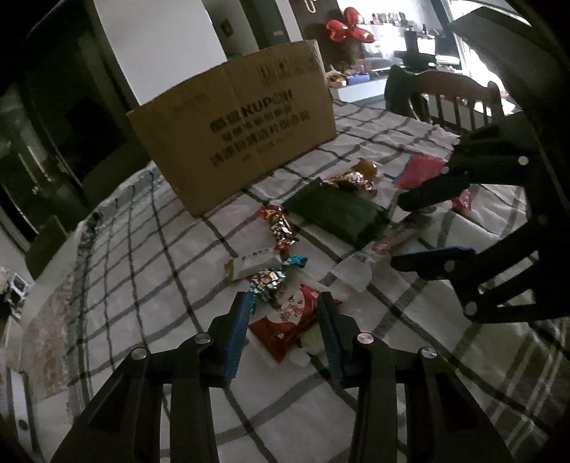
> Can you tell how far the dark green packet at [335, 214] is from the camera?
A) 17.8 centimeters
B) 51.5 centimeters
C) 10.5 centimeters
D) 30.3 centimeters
A
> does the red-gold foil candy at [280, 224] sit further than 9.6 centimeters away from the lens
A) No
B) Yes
B
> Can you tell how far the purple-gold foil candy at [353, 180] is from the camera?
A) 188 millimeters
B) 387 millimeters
A
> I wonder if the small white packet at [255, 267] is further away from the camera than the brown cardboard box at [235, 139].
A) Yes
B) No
B
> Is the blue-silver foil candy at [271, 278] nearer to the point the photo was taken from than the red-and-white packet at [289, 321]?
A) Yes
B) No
B
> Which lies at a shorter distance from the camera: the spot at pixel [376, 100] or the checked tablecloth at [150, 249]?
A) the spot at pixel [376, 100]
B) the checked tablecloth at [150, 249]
B
